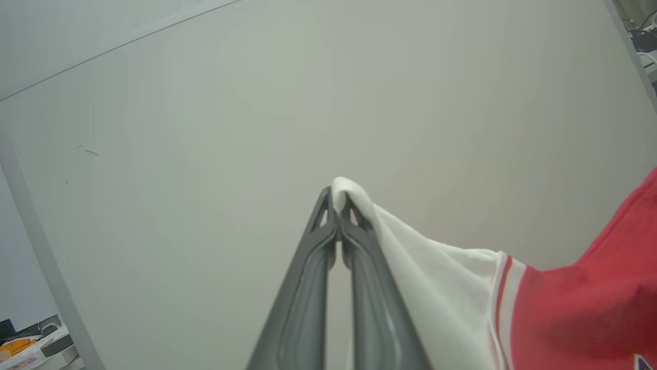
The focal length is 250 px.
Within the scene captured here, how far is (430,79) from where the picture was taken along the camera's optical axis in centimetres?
41.3

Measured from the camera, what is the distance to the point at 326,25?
41.1cm

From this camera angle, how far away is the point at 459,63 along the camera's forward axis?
0.41m

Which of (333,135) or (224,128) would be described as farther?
(333,135)

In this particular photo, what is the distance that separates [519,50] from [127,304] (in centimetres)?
72.8

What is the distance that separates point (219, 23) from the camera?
1.207 feet

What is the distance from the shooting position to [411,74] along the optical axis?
1.344 feet

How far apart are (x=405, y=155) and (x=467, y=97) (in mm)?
145

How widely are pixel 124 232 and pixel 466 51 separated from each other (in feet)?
1.93

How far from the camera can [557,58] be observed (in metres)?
0.43

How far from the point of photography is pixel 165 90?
1.108ft

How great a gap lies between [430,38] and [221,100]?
348mm

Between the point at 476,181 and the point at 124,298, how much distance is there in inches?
22.52

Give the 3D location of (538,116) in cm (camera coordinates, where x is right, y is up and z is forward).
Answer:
(37.7, 10.8, 43.4)

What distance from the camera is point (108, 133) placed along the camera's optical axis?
0.33 meters

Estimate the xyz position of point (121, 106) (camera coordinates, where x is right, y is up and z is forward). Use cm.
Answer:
(-28.3, 9.7, 33.5)

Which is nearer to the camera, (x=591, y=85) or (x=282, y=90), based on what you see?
(x=282, y=90)

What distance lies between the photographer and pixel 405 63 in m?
0.41

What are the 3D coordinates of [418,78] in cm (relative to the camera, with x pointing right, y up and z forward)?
(15.0, 16.2, 41.1)

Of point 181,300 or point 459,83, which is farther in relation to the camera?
point 459,83

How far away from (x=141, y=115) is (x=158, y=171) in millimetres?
80
